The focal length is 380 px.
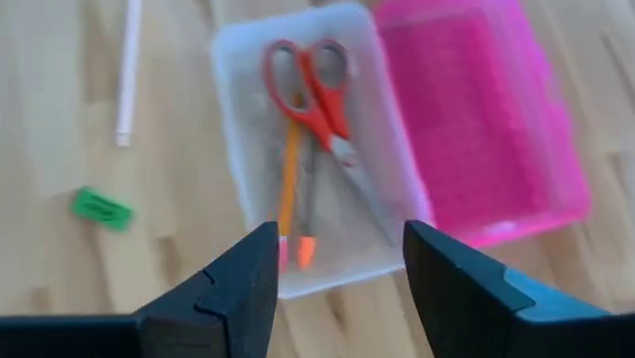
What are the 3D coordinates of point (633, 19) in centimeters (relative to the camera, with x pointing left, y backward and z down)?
(-31.4, -37.7, -15.9)

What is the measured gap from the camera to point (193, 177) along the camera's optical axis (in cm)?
31.7

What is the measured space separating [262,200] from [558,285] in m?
0.264

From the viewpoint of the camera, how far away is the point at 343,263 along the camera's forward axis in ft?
1.031

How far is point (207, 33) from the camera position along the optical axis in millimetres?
342

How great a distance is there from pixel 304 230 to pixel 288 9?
0.205 metres

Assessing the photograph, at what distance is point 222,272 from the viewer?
74mm

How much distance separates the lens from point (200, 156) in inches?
12.61

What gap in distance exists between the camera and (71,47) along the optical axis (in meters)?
0.330

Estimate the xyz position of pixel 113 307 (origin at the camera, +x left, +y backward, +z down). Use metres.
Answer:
(0.161, -0.294, 0.101)

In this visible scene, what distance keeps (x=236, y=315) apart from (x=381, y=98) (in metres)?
0.278

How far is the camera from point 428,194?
0.326 m

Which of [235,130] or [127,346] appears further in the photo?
[235,130]

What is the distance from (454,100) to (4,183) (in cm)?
39.0

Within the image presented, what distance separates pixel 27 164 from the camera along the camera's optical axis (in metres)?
0.308

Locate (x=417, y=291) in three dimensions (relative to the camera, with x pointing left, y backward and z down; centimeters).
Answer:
(-2.5, -9.6, 2.8)

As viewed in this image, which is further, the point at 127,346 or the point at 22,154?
the point at 22,154

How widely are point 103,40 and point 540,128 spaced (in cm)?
39.6

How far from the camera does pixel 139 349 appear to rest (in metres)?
0.036

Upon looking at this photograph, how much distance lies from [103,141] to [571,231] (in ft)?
1.360
